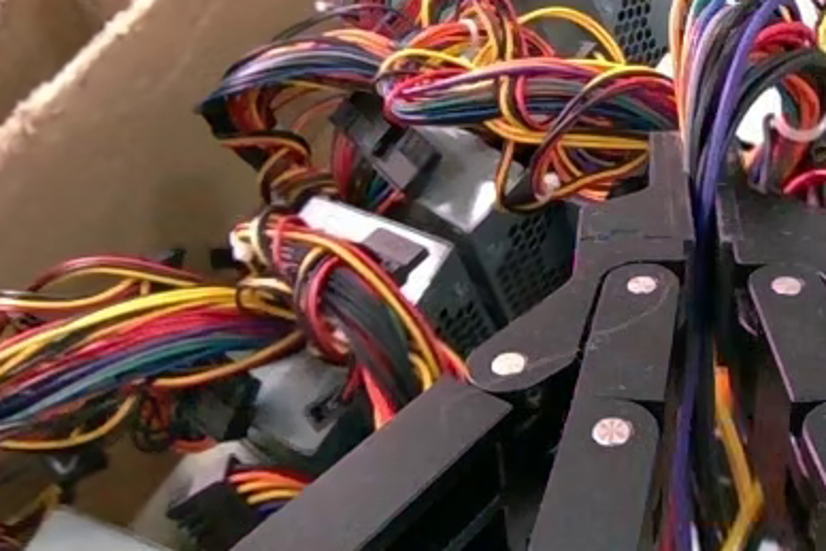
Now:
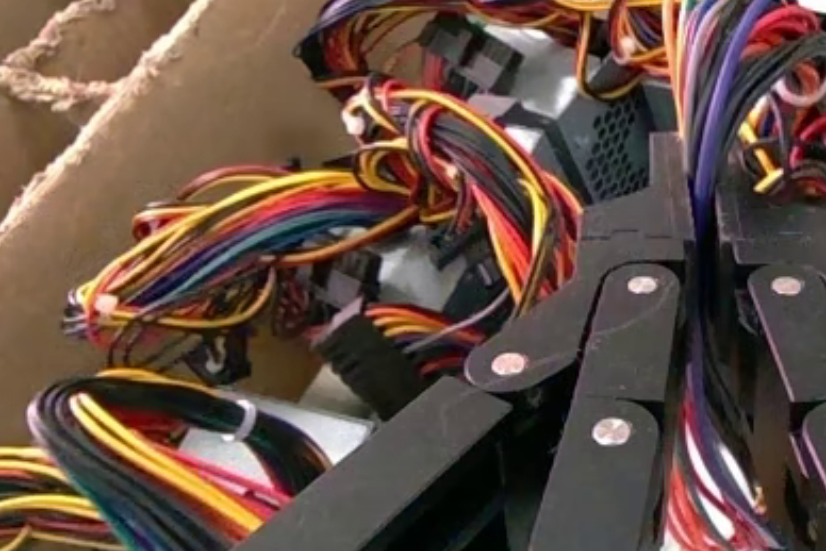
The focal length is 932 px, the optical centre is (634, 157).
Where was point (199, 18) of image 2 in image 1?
[87, 67]
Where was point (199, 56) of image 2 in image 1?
[84, 109]
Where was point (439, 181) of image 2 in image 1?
[325, 339]
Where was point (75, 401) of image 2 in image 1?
out of view
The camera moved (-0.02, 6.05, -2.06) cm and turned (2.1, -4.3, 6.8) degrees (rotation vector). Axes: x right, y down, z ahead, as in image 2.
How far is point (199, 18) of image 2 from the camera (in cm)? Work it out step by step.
In image 1: (87, 67)
Lens distortion: small
With the camera's turn undone = (87, 67) rotated by (-2.1, 4.3, -6.8) degrees = (173, 163)
Disparity in y = 163 - 18 = 145 px
Pixels from centre = 163 - 157 = 6 px
Depth = (focal length × move down - pixels from centre × move ahead) / disparity = (932 × 6.05 - 6 × (-2.06)) / 145 = (5638.6 - (-12.36)) / 145 = 5650.96 / 145 = 39.0 cm
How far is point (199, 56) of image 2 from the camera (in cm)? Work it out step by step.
In image 1: (84, 109)
Lens distortion: small
With the camera's turn undone = (84, 109) rotated by (-2.1, 4.3, -6.8) degrees = (175, 203)
Disparity in y = 203 - 56 = 147 px
Pixels from centre = 203 - 157 = 46 px
Depth = (focal length × move down - pixels from centre × move ahead) / disparity = (932 × 6.05 - 46 × (-2.06)) / 147 = (5638.6 - (-94.76)) / 147 = 5733.36 / 147 = 39.0 cm
